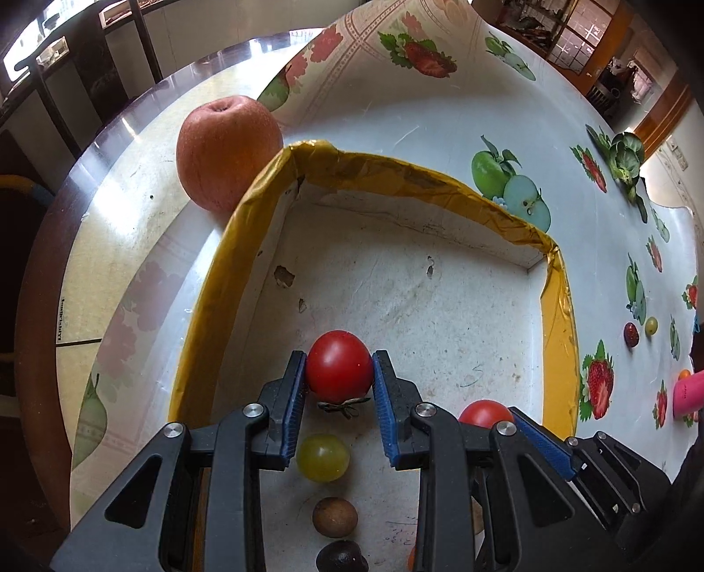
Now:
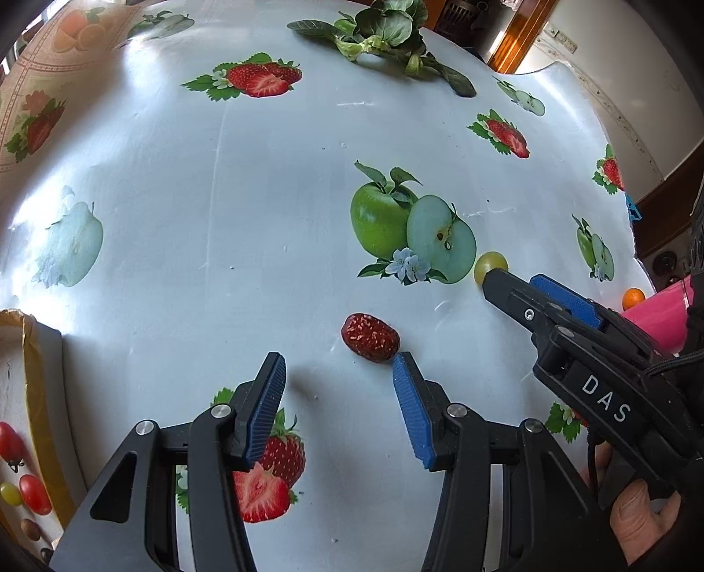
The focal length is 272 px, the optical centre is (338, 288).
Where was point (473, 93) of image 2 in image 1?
[646, 221]
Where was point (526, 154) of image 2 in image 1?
[660, 270]
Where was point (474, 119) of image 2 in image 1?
[647, 240]
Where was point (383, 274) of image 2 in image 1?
[630, 310]
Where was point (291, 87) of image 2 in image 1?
[605, 189]
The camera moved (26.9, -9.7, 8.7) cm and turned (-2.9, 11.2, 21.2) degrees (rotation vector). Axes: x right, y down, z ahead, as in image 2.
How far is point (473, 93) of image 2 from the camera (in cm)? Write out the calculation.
Match in image 1: (646, 221)
Lens distortion: too large to triangulate
Depth by eye ≈ 22.7 cm
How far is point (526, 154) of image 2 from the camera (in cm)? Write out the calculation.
Match in image 1: (660, 270)
Lens distortion: too large to triangulate
Depth by eye ≈ 21.7 cm
